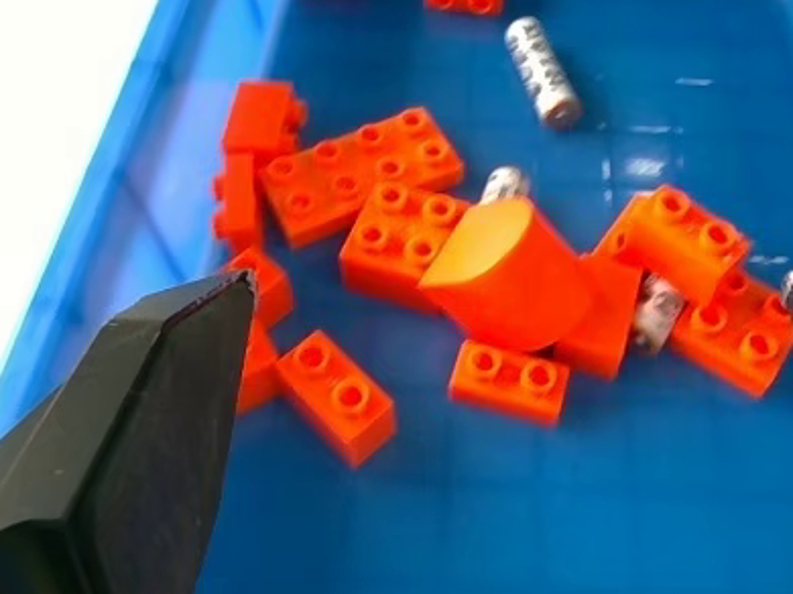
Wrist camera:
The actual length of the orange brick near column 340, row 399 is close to 3.2 centimeters.
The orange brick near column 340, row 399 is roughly 1.7 centimeters across.
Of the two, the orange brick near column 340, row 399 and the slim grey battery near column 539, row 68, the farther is the slim grey battery.
